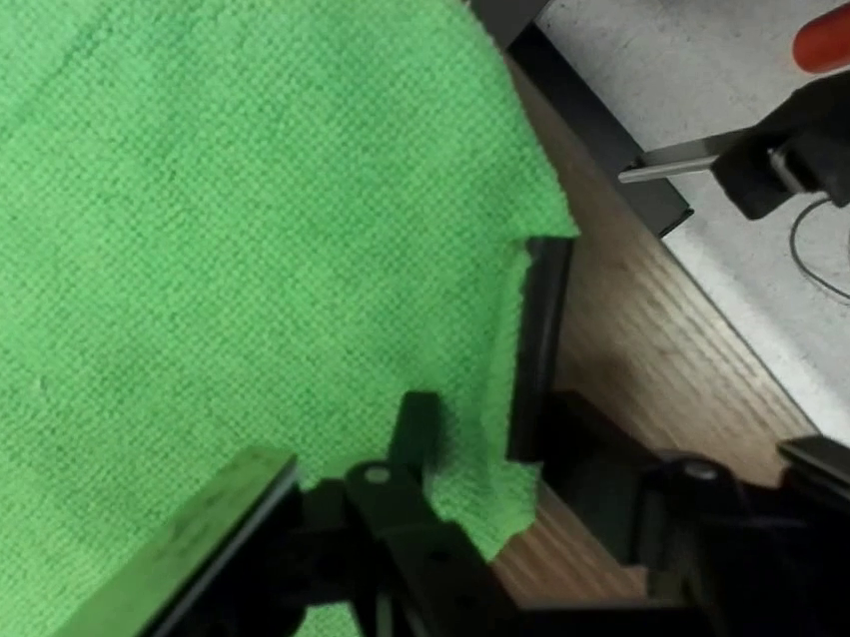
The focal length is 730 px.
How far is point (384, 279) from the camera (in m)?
0.155
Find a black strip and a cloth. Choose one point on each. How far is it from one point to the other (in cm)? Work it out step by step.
Black strip: at (540, 350), depth ~ 15.5 cm
Cloth: at (136, 251), depth ~ 15.5 cm
Gap in the image plane ~ 8.8 cm
Depth gap = 15.5 - 15.5 = 0.0 cm
Distance = sqrt(gap in the image plane**2 + depth gap**2) = sqrt(8.8**2 + 0.0**2) = 8.8 cm
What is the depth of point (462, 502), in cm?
11.9
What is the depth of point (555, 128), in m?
0.164
